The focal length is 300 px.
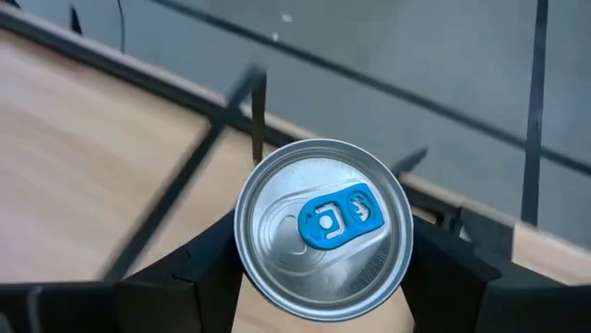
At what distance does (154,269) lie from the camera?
63 millimetres

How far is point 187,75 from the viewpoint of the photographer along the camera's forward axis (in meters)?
1.504

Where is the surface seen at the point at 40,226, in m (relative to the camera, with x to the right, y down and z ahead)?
(-0.223, 0.051, 0.259)

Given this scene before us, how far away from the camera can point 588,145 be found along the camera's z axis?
1.661 metres

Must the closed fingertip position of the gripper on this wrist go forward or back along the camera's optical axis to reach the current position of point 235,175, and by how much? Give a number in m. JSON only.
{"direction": "forward", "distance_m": 0.195}

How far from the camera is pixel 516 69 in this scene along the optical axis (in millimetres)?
1878

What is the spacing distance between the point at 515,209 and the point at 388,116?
0.737 m

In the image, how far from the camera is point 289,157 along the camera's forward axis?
95 mm

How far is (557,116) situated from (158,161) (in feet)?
7.319

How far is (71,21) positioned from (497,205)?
1765 millimetres

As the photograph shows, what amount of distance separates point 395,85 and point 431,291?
5.707 feet

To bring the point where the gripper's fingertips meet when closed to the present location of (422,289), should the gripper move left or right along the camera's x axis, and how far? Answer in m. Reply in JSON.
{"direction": "right", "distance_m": 0.025}

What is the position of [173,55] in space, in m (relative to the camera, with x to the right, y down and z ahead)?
(-0.634, -0.587, 1.557)

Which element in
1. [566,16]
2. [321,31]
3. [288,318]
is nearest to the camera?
[288,318]

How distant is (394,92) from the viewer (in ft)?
5.346

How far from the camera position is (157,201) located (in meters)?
0.279

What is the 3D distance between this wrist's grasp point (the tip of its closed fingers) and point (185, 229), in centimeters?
20.0

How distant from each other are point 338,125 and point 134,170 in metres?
1.254

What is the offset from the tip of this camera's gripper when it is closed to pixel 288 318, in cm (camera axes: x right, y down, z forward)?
(-1.6, 12.7, 17.9)

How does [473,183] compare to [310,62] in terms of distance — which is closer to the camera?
[473,183]

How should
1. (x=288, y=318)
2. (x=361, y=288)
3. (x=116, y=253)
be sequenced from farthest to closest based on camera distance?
1. (x=288, y=318)
2. (x=116, y=253)
3. (x=361, y=288)

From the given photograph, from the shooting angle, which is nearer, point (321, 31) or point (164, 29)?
point (164, 29)

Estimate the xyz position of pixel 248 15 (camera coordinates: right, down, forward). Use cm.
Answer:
(-26.8, -90.3, 175.8)

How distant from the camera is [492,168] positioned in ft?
4.858

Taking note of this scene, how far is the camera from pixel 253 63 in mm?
1588

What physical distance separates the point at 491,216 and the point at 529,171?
60.17 inches

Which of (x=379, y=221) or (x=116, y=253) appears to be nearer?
(x=379, y=221)
